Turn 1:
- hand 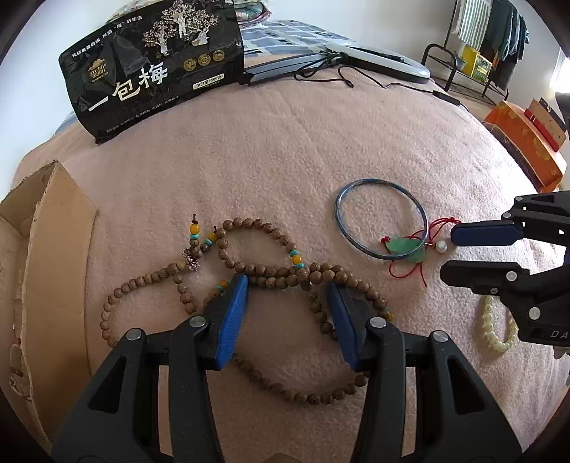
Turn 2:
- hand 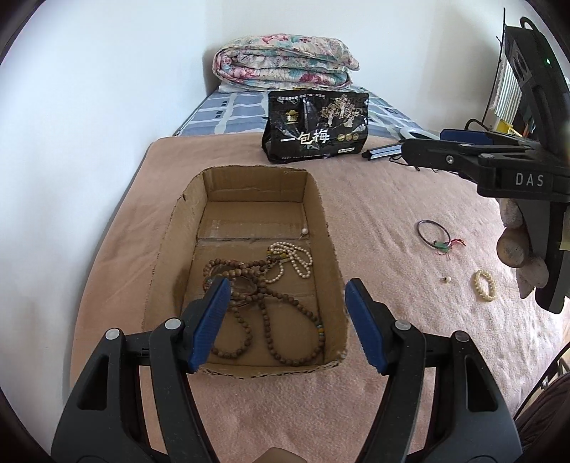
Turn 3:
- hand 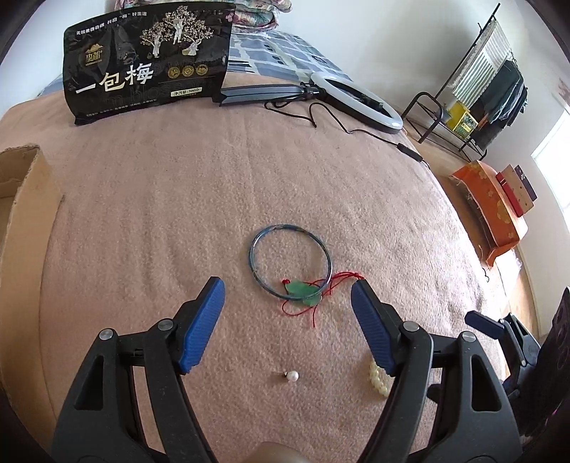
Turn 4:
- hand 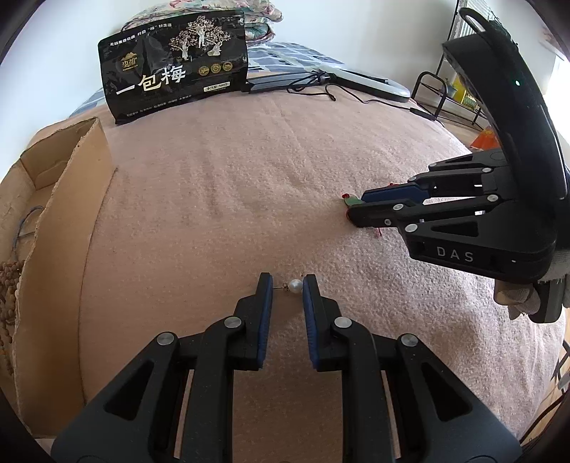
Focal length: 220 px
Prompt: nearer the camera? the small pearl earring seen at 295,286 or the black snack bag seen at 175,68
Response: Should be the small pearl earring.

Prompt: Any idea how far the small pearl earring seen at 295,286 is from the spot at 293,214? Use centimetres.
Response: Looks like 5.8 cm.

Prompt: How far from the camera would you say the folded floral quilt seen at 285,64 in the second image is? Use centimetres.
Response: That's 87.4 cm.

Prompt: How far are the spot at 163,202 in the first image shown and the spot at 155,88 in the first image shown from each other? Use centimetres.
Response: roughly 17.5 cm

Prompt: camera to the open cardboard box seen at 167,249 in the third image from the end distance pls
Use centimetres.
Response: Roughly 21.2 cm from the viewpoint.

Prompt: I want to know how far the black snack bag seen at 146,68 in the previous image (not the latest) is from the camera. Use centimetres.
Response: I'd estimate 18.4 cm.

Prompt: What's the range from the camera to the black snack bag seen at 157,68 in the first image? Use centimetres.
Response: Depth: 18.3 cm.

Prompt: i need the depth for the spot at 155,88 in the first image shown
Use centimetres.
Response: It's roughly 19.9 cm from the lens.

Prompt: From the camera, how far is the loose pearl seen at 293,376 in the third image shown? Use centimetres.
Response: 12.7 cm.

